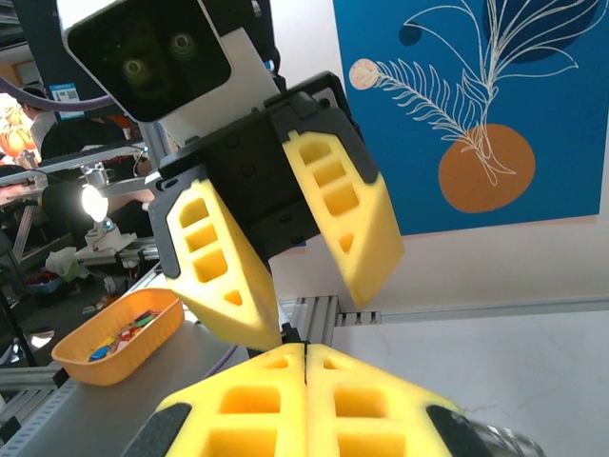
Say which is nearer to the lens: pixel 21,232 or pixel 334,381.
Pixel 334,381
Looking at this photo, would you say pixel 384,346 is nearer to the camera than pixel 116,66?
No
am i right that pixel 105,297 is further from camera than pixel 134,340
Yes
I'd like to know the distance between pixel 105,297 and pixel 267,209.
About 325.5 cm
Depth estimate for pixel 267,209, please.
About 17.7 cm
